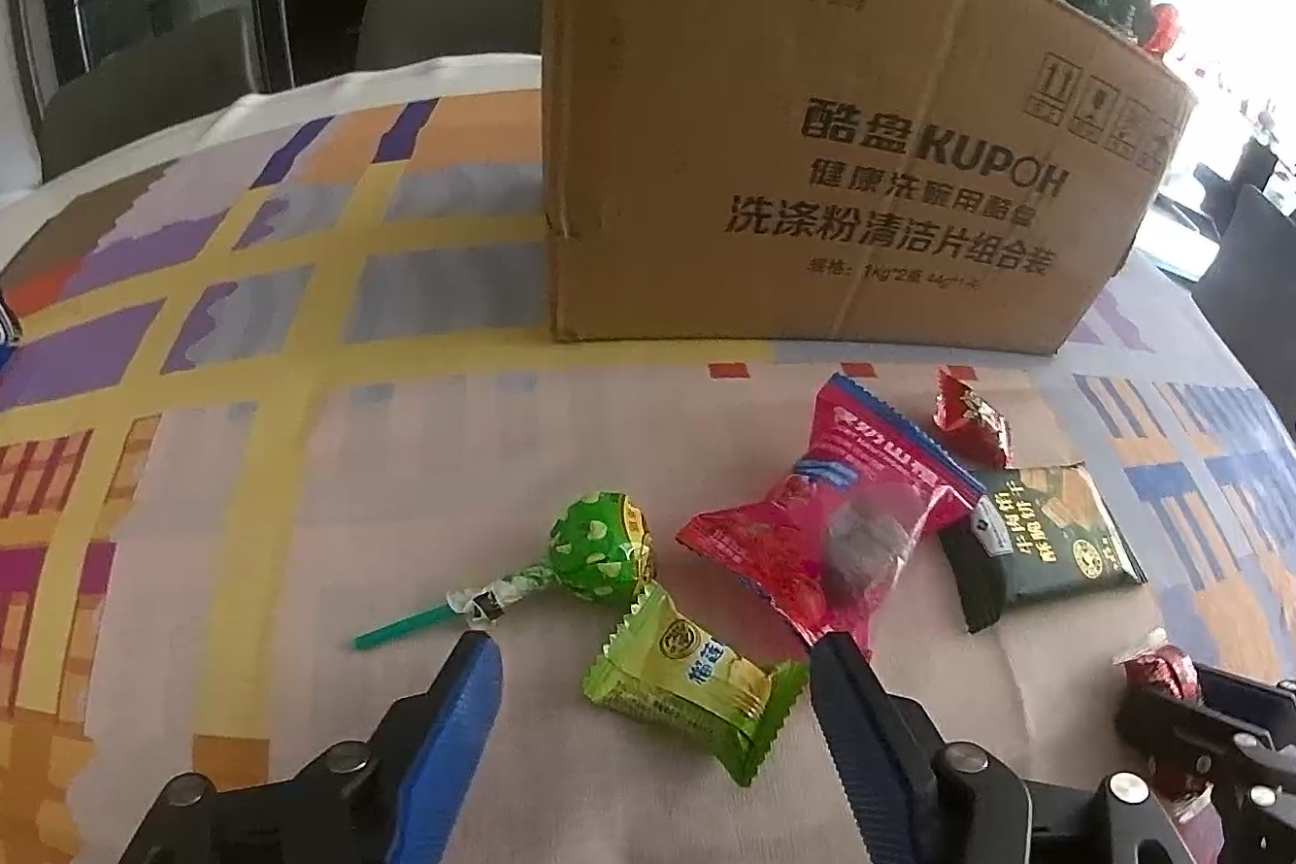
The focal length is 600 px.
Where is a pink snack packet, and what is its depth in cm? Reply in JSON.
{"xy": [826, 545], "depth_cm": 13.8}
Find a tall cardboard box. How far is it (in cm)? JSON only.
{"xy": [810, 119], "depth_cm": 13.5}
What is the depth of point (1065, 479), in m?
0.17
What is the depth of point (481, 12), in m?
0.44
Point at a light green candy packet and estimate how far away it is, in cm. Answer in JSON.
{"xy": [664, 671], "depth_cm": 12.1}
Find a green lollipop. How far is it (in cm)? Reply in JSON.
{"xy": [600, 545], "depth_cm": 12.9}
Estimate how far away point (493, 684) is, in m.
0.11
